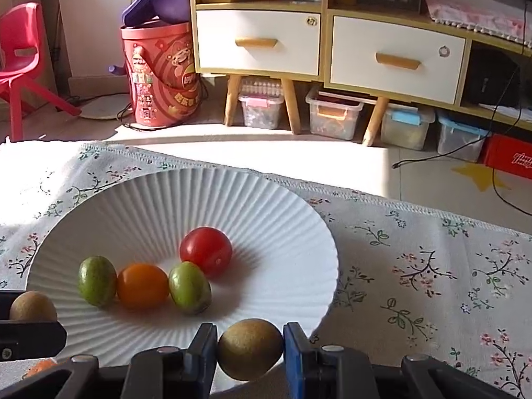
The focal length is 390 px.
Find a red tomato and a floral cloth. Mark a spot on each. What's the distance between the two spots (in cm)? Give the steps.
Red tomato: pixel (204, 247), depth ≈ 27.0 cm
Floral cloth: pixel (520, 310), depth ≈ 26.2 cm
Gap across the image ≈ 26.2 cm
Depth gap = 27.0 − 26.2 = 0.8 cm
Total distance = √(gap across the image² + depth gap²) = √(26.2² + 0.8²) = 26.2 cm
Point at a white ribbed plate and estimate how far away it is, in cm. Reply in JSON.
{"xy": [282, 273], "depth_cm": 26.4}
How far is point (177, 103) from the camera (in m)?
1.240
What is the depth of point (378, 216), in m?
0.352
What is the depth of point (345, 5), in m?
0.936
